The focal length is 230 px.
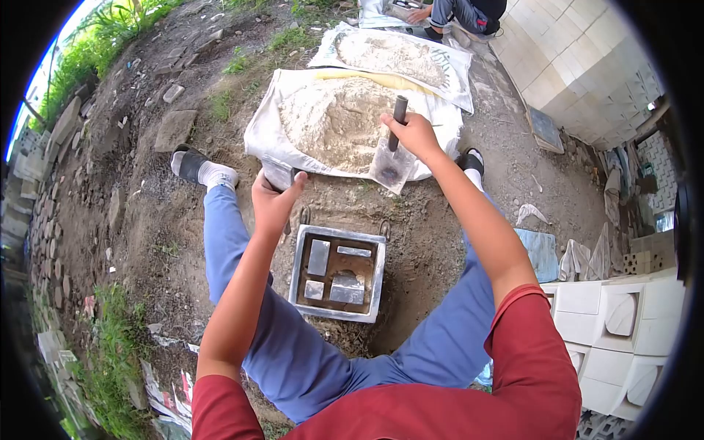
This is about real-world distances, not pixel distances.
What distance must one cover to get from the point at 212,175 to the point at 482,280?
77.9cm

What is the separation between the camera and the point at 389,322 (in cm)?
69.9

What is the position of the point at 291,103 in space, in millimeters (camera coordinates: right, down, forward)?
(-219, -491, 777)

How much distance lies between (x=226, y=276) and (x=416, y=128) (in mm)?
464

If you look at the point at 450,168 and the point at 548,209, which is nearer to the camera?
the point at 450,168

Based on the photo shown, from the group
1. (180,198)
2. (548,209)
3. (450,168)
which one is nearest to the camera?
(450,168)

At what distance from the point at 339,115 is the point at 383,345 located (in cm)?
82.4

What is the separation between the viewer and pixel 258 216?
14.28 inches

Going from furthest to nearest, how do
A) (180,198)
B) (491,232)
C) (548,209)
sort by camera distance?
(548,209) > (180,198) > (491,232)

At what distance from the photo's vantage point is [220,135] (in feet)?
2.548

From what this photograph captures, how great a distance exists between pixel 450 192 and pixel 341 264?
0.403 meters

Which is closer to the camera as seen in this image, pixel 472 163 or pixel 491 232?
pixel 491 232

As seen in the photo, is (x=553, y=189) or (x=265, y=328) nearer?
(x=265, y=328)

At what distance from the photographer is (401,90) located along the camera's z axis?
2.819 feet

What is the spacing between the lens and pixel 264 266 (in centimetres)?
36.1

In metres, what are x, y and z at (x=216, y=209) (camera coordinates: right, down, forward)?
(-0.345, -0.047, 0.526)

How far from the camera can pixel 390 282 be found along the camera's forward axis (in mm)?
723

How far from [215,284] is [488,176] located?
3.410ft

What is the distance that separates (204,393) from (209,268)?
0.872 ft

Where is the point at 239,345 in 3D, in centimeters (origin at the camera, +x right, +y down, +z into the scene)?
(-17.2, 18.8, 29.6)

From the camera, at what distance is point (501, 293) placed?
28.8 centimetres

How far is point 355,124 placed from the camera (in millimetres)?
787

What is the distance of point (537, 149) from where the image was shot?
0.897m
